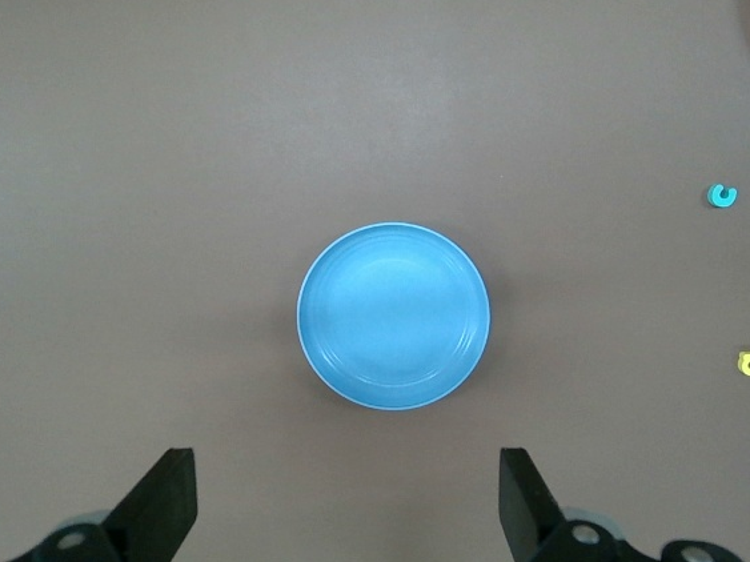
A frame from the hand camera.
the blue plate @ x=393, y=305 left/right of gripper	Right.
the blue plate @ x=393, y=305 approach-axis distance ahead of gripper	383mm.
